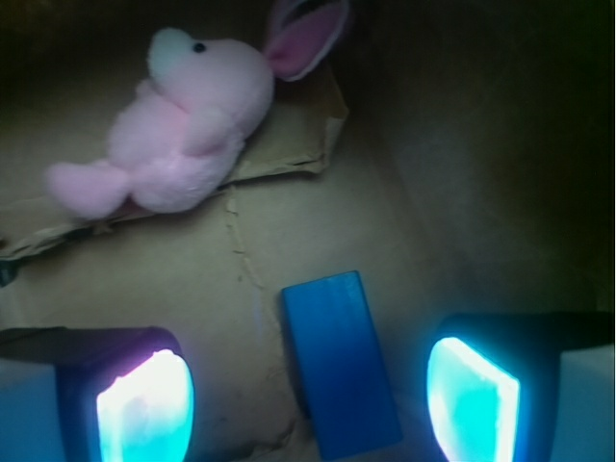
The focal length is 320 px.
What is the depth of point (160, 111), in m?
0.10
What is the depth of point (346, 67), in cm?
13.0
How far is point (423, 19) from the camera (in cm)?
9.7
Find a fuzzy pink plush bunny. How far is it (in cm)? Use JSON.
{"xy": [184, 125], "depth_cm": 9.7}
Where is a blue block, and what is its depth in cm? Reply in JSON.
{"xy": [340, 362], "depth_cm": 11.6}
